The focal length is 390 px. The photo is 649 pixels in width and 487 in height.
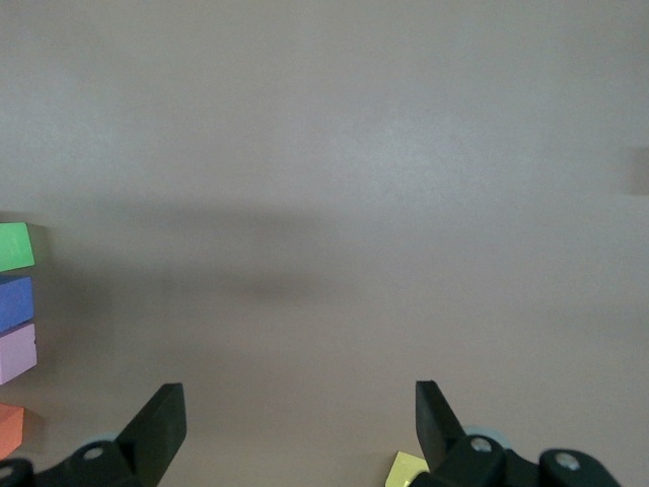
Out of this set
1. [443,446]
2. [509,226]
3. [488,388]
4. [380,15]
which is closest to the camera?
[443,446]

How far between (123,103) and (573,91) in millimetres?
565

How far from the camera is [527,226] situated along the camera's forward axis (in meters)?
0.506

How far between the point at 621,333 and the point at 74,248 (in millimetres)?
748

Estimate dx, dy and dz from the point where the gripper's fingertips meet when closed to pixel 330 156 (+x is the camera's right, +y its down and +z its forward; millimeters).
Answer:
(15, -172, 337)

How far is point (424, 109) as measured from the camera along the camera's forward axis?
48.9 centimetres

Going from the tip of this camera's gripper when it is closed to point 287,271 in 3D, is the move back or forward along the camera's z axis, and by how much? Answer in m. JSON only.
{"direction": "forward", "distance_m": 0.361}

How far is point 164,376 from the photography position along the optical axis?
1.811 ft

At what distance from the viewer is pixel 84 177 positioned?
20.20 inches

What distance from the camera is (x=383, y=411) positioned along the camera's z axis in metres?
0.551

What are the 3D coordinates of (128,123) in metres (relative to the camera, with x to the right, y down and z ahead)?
(-0.255, -0.157, 0.501)

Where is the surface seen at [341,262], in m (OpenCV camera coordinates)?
(0.019, 0.023, 0.520)

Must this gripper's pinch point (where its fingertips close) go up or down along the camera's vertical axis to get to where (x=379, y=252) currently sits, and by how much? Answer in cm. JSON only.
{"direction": "up", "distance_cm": 5.1}

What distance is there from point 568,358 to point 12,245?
29.62 inches

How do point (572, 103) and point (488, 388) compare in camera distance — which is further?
point (488, 388)

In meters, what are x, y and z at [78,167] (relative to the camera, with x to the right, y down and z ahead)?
(-0.326, -0.102, 0.512)

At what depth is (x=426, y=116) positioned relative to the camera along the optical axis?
0.490 m

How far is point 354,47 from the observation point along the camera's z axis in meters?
0.480

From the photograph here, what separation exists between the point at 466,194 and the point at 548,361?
10.16 inches

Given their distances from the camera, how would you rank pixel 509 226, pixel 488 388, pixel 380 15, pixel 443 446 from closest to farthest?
pixel 443 446, pixel 380 15, pixel 509 226, pixel 488 388

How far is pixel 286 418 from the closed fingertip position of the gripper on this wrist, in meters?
0.438

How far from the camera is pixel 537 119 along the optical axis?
0.486 meters

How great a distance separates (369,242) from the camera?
51.6 centimetres

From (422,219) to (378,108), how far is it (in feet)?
0.497

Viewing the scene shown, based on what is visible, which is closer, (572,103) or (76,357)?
(572,103)

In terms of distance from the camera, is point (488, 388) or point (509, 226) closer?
point (509, 226)

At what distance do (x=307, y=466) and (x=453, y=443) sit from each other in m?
0.528
